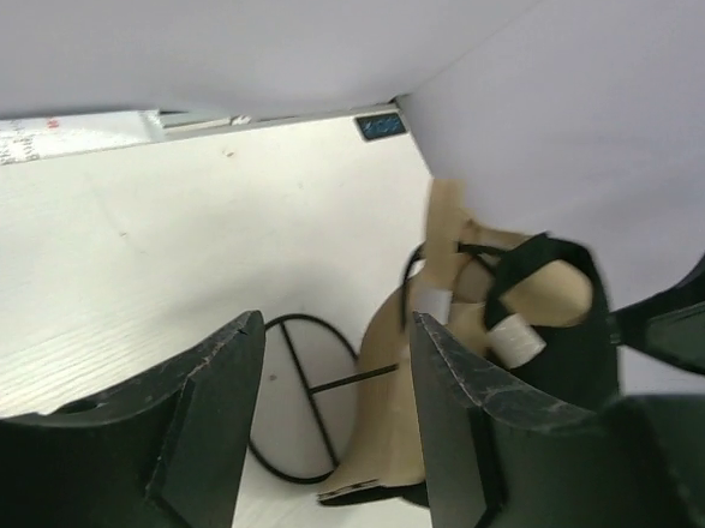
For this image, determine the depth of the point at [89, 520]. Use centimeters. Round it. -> 6 cm.
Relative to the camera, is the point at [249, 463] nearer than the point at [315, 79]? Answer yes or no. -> Yes.
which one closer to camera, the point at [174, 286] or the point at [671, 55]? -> The point at [174, 286].
